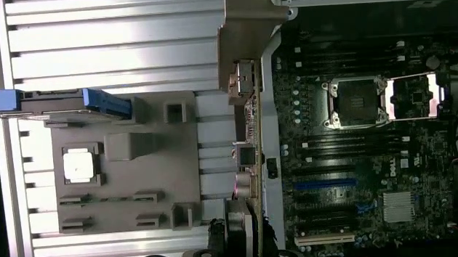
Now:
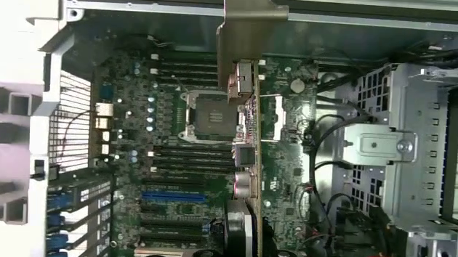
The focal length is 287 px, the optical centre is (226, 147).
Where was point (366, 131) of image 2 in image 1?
out of view
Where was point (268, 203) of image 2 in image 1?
[416, 179]
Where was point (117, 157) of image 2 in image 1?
hidden
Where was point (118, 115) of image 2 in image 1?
hidden
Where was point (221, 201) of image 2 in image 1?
[369, 183]
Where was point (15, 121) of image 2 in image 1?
[157, 130]
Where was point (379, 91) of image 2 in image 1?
out of view
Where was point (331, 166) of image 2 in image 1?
out of view
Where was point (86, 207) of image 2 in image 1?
hidden
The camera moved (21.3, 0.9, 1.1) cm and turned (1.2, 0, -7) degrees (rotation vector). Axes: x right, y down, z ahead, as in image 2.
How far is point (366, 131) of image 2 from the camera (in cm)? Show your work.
In image 1: out of view, so can't triangulate
Depth ≈ 33.4 cm
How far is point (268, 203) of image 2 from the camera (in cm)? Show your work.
In image 1: (416, 179)
Lens distortion: small
Corrected for the turn = (416, 179) rotated by (-1.2, 0, 7) degrees = (411, 208)
Parallax in x = 411 − 268 = 143 px
Pixels from centre = 411 − 226 = 185 px
Depth = (focal length × move right − pixels from centre × move ahead) ÷ parallax = (287 × 21.3 − 185 × 1.1) ÷ 143 = (6113.1 − 203.5) ÷ 143 = 5909.6 ÷ 143 = 41.3 cm
